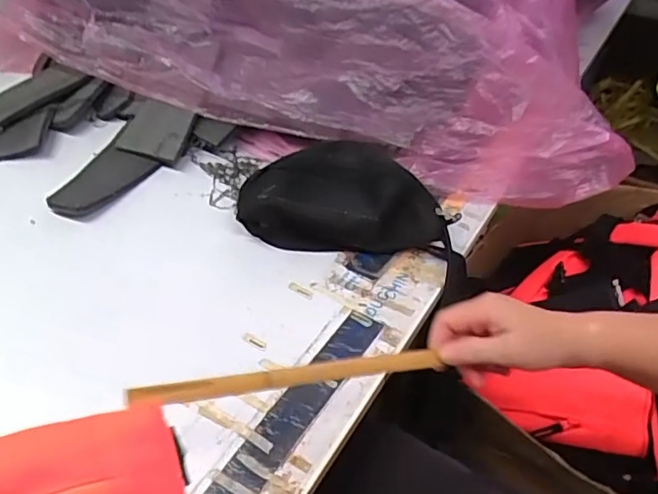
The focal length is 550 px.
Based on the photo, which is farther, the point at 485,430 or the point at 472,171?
the point at 472,171

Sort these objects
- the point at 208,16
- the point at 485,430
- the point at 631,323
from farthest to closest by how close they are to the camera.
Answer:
the point at 208,16, the point at 485,430, the point at 631,323

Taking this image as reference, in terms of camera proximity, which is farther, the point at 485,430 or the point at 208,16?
the point at 208,16

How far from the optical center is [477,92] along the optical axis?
70.4 centimetres

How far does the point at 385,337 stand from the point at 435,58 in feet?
1.330

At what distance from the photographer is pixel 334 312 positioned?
594 mm

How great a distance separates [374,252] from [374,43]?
1.120ft

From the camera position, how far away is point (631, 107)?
205.6 cm

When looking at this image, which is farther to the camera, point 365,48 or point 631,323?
point 365,48

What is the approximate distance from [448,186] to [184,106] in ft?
1.285

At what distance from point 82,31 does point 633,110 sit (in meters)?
1.925

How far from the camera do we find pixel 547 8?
2.896 feet

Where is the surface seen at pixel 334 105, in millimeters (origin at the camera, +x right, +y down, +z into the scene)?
(8, -191, 757)

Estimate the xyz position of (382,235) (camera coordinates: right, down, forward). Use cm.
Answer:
(6.1, -1.3, 63.0)

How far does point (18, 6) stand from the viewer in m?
0.918

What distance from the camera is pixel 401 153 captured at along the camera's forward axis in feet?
2.437

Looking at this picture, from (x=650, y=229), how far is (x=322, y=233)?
59.9cm

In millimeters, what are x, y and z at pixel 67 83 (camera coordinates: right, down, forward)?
(-412, -256, 896)

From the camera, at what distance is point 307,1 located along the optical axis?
0.904 metres

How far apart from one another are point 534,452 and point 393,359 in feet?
1.065

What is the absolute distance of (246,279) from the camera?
626 millimetres

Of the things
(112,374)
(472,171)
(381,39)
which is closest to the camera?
(112,374)

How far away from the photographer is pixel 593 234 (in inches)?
36.55
